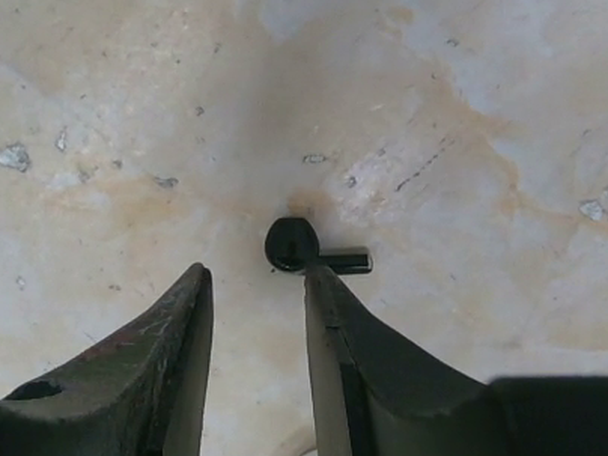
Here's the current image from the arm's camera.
Need depth of the point at (x=342, y=36) from the camera. Reply in plain English.
=> 15.7 cm or so.
What's the camera's distance to the point at (x=512, y=17)? Reply in plain English.
=> About 15.9 cm.
Estimate the camera's range to the point at (x=124, y=130). Reply in plain English.
=> Roughly 16.2 cm from the viewpoint.
Give the depth of the point at (x=598, y=301) relative to the camera. Reply in plain English.
=> Maybe 19.2 cm.
How far into the scene is the point at (x=297, y=86), counting from the camera? Reply in plain English.
=> It's about 16.1 cm away.
What's the z-distance of the point at (x=336, y=100) from the camera? Reply in plain English.
=> 16.3 cm, roughly.
